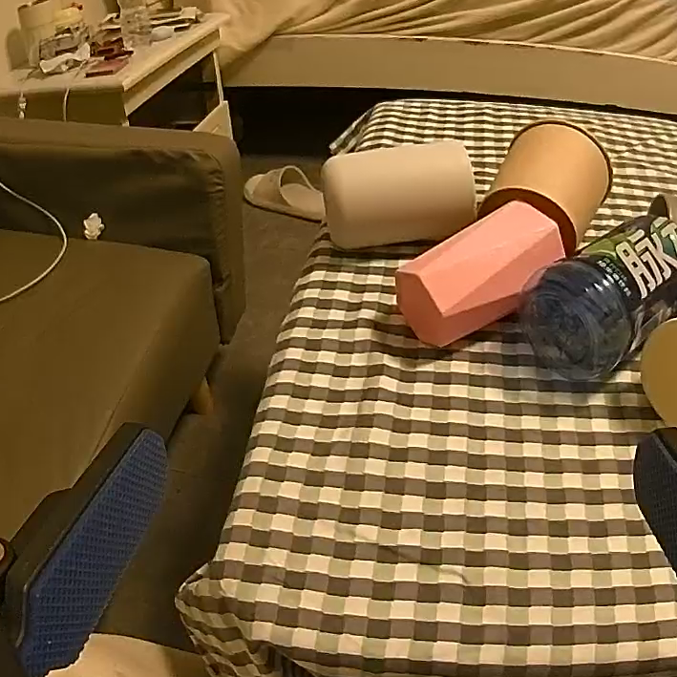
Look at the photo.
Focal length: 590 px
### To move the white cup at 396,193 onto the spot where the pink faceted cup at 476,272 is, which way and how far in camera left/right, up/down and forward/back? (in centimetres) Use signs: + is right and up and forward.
(+4.6, -5.3, -6.3)

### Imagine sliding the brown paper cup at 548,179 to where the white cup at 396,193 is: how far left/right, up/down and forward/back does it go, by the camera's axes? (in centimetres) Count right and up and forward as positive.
(-10.1, -0.8, +2.0)

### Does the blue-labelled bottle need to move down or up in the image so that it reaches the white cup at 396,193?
up

